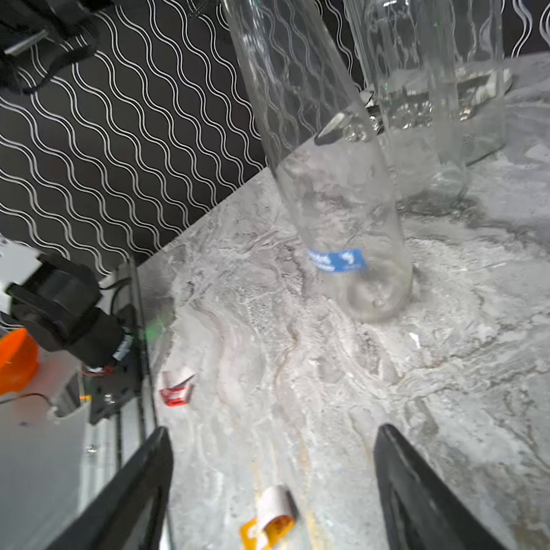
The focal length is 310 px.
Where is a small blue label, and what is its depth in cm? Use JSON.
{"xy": [339, 262], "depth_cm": 22.3}
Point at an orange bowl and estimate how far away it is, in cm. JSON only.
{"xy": [3, 373], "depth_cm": 48.5}
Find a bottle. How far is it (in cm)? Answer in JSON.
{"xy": [324, 155], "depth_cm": 18.8}
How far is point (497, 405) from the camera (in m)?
0.198
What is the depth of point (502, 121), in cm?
34.5
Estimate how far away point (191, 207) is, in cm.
72.2
